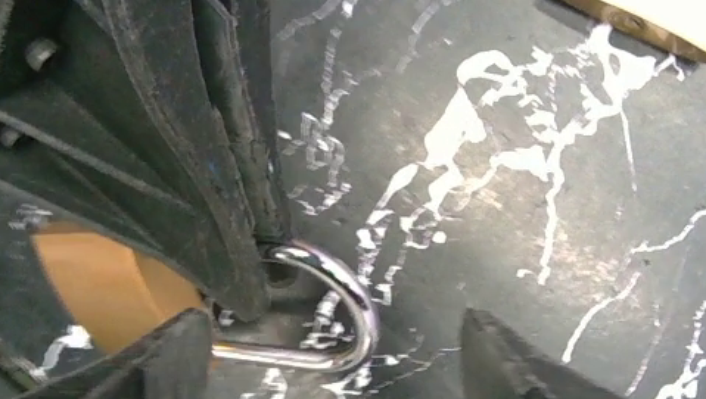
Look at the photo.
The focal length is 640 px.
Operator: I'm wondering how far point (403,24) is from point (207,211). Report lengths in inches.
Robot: 5.3 inches
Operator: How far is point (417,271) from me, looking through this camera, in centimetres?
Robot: 24.8 centimetres
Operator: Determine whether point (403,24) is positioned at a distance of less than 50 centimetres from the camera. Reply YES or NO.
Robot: YES
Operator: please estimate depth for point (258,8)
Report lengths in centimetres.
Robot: 14.9 centimetres
